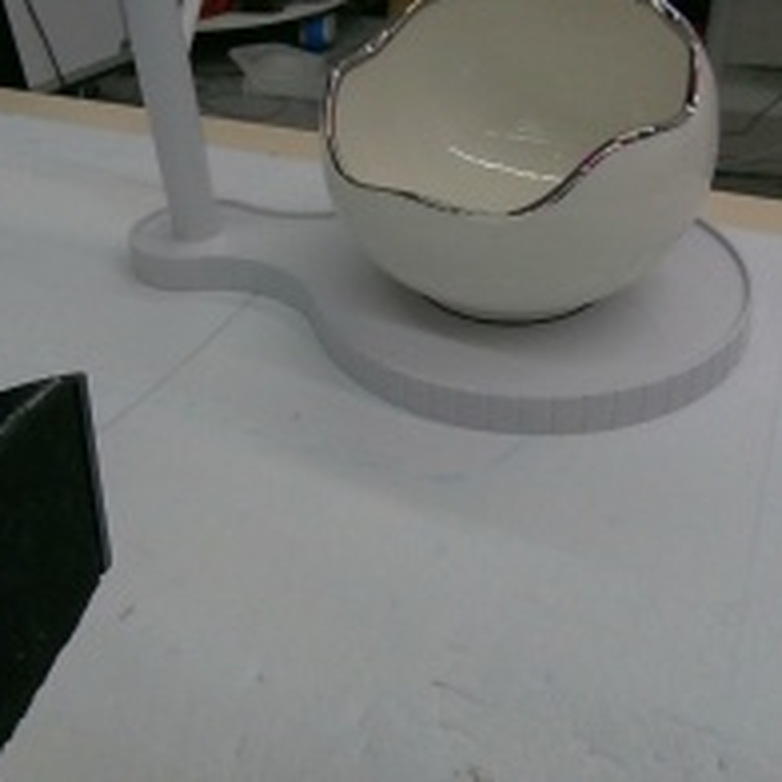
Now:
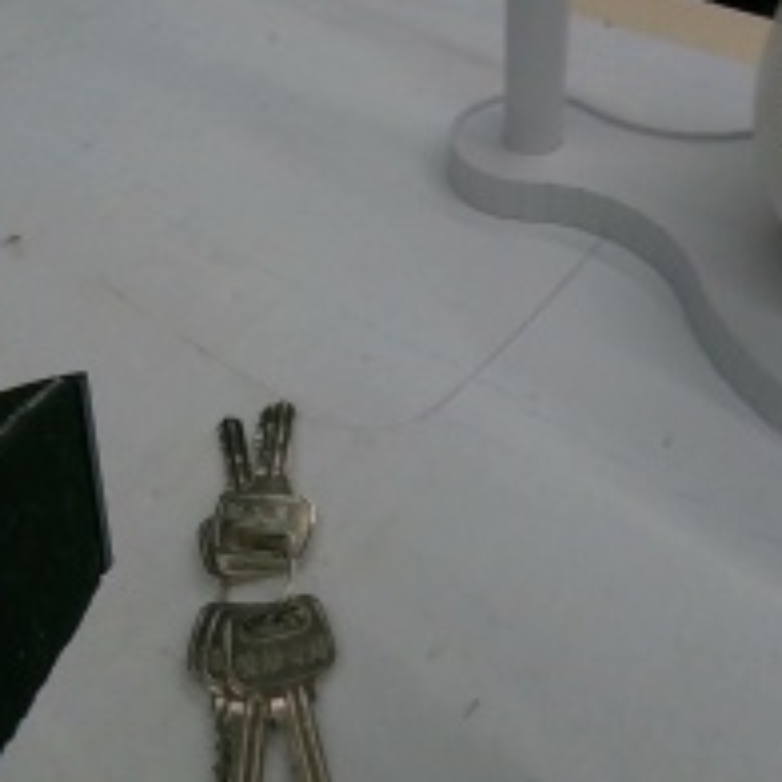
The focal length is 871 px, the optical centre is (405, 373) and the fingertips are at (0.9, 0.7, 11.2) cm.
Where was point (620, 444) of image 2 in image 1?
[259, 424]
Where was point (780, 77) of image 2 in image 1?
[322, 140]
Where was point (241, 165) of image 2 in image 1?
out of view
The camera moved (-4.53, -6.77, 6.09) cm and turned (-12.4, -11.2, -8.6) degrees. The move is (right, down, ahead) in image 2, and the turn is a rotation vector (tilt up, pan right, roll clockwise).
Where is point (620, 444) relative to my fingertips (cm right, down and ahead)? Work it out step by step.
In image 1: (259, 424)
Lens distortion: small
Corrected for the turn = (259, 424) rotated by (12.4, 11.2, 8.6) degrees = (438, 225)
Parallax in y = 225 - 444 = -219 px
Pixels from centre = 225 - 373 = -148 px
Depth = (focal length * move down - pixels from centre * move ahead) / parallax = (871 * (-6.77) - (-148) * 6.09) / (-219) = (-5896.67 - (-901.32)) / (-219) = -4995.35 / (-219) = 22.8 cm
Right of the camera = (x - centre x) * depth / focal length = (620 - 405) * 22.8 / 871 = 5.6 cm
Down from the camera = (y - centre y) * depth / focal length = (444 - 373) * 22.8 / 871 = 1.9 cm
From the fingertips = (right, down, depth) - fingertips = (5.6, 1.9, 22.8) - (0.9, 0.7, 11.2) = (4.7, 1.2, 11.6) cm
Is that point where the fingertips would close? no
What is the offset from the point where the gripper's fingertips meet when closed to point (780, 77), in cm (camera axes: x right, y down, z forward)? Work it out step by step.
In image 1: (322, 140)
Lens distortion: small
Corrected for the turn = (322, 140) rotated by (12.4, 11.2, 8.6) degrees = (547, -77)
Parallax in x = 547 - 780 = -233 px
Pixels from centre = 547 - 405 = 142 px
Depth = (focal length * move right - pixels from centre * move ahead) / parallax = (871 * (-4.53) - 142 * 6.09) / (-233) = (-3945.63 - 864.78) / (-233) = -4810.41 / (-233) = 20.6 cm
Right of the camera = (x - centre x) * depth / focal length = (780 - 405) * 20.6 / 871 = 8.9 cm
Down from the camera = (y - centre y) * depth / focal length = (77 - 373) * 20.6 / 871 = -7.0 cm
From the fingertips = (right, down, depth) - fingertips = (8.9, -7.0, 20.6) - (0.9, 0.7, 11.2) = (8.0, -7.7, 9.4) cm
Is that point where the fingertips would close? no
